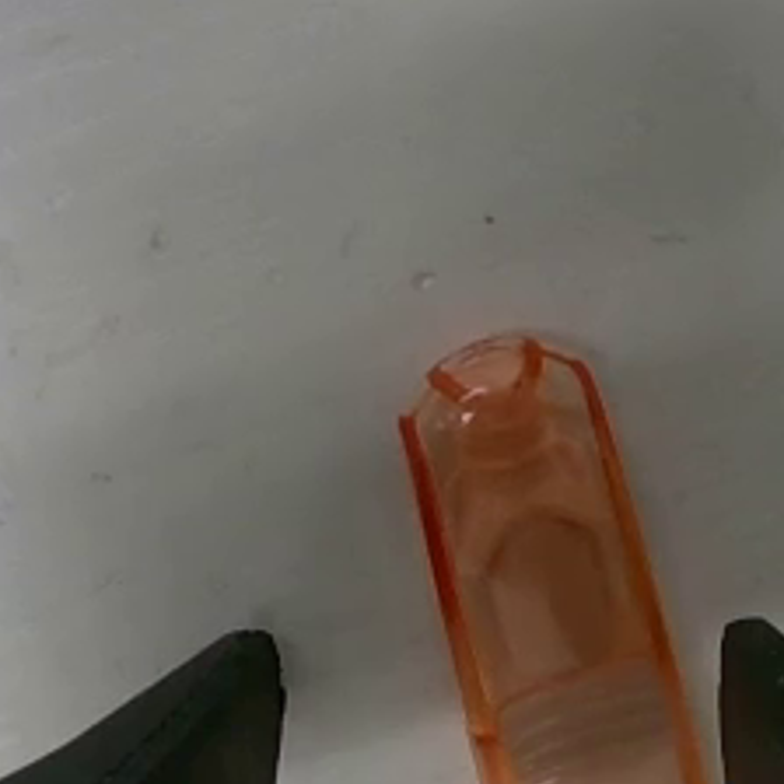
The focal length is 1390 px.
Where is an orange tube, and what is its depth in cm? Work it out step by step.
Position in the image: (575, 698)
Endpoints: (464, 686), (666, 630)
Size in the image = √((666 − 464)² + (686 − 630)²) = 210 px
True size ≈ 2.3 cm
Depth = focal length × true size / size in the image = 1390 × 2.3 / 210 = 15.2 cm
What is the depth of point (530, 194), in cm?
13.6
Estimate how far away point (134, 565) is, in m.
0.142
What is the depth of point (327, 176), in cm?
13.0
